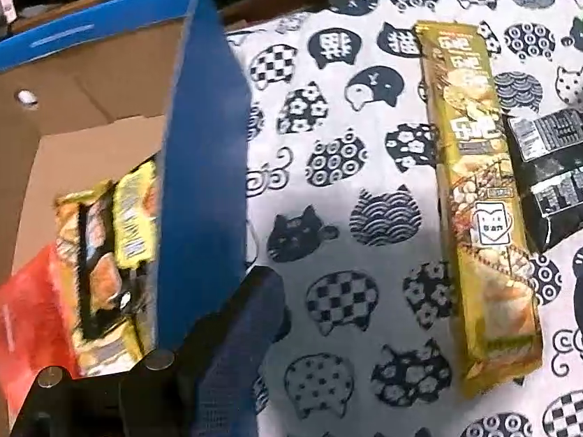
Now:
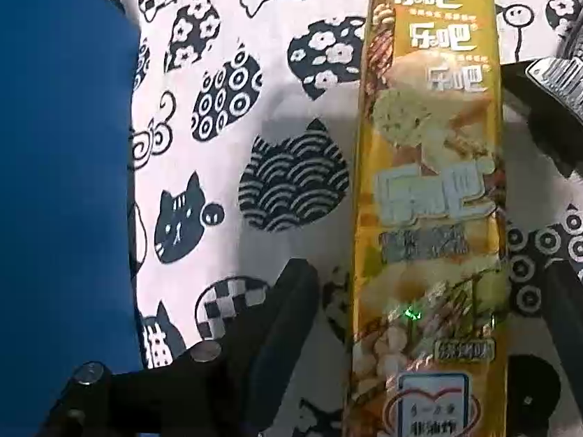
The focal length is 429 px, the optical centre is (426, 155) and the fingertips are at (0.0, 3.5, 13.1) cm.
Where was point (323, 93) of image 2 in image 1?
[407, 170]
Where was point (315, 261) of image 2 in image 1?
[398, 265]
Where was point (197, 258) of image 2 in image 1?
[312, 259]
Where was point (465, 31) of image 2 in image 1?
[491, 122]
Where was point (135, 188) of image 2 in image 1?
[248, 210]
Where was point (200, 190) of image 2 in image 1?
[316, 217]
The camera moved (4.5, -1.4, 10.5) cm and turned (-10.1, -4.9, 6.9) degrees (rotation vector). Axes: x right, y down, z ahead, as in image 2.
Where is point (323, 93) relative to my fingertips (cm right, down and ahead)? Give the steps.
Same point in image 1: (407, 170)
Lens distortion: small
Corrected for the turn = (407, 170) rotated by (10.1, 4.9, -6.9) degrees = (441, 94)
Shift in x = 441 − 323 = 118 px
Pixels from centre = 441 − 426 = 15 px
Depth = (focal length × move right − pixels from centre × move ahead) / shift = (429 × 4.5 − 15 × 10.5) / 118 = (1930.5 − 157.5) / 118 = 1773 / 118 = 15.0 cm
Right of the camera = (x − centre x) × depth / focal length = (323 − 426) × 15.0 / 429 = -3.6 cm
Down from the camera = (y − centre y) × depth / focal length = (93 − 155) × 15.0 / 429 = -2.2 cm
From the fingertips = (right, down, depth) − fingertips = (-3.6, -2.2, 15.0) − (0.0, 3.5, 13.1) = (-3.6, -5.7, 1.9) cm
Between the fingers? no
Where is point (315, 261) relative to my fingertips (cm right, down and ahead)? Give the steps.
Same point in image 1: (398, 265)
Lens distortion: small
Corrected for the turn = (398, 265) rotated by (10.1, 4.9, -6.9) degrees = (444, 187)
Shift in x = 444 − 315 = 129 px
Pixels from centre = 444 − 426 = 18 px
Depth = (focal length × move right − pixels from centre × move ahead) / shift = (429 × 4.5 − 18 × 10.5) / 129 = (1930.5 − 189) / 129 = 1741.5 / 129 = 13.5 cm
Right of the camera ≈ -3.7 cm
Down from the camera ≈ 3.5 cm
From the fingertips = (right, down, depth) − fingertips = (-3.7, 3.5, 13.5) − (0.0, 3.5, 13.1) = (-3.7, 0.0, 0.4) cm
Between the fingers? maybe
